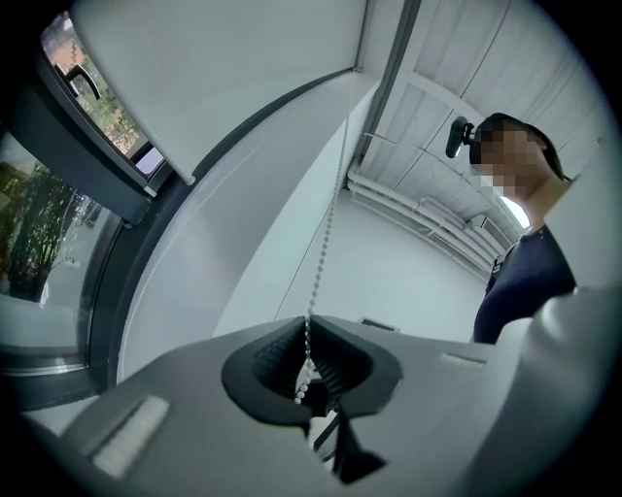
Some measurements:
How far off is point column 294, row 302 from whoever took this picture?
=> 1.67 metres.
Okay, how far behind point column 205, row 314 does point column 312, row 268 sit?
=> 1.60 metres more distance.
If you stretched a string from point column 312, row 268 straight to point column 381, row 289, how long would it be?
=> Straight line: 0.96 metres.
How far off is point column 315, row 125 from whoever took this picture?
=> Point column 315, row 125 sits about 0.35 metres away.
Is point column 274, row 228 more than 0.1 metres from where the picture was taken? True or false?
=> true
